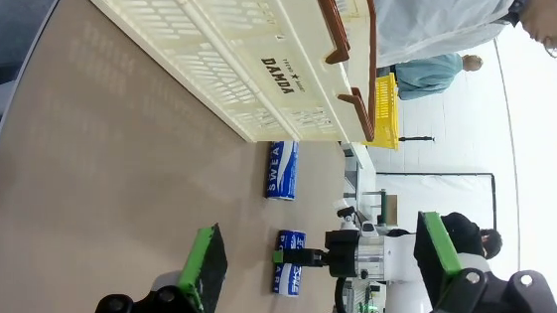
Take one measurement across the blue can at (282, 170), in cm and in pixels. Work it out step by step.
Actual size ~ 5.1 cm
Endpoints: (268, 169), (296, 171)
Apparent size = sqrt((296 - 268)**2 + (171 - 169)**2) = 28 px
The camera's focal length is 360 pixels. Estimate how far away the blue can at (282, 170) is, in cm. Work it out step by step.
Depth = focal length * actual size / apparent size = 360 * 5.1 / 28 = 65.6 cm
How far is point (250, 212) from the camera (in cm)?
59.9
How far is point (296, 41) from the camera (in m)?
0.315
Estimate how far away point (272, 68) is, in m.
0.372
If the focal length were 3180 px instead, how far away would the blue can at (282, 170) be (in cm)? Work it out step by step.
Depth = focal length * actual size / apparent size = 3180 * 5.1 / 28 = 579.2 cm
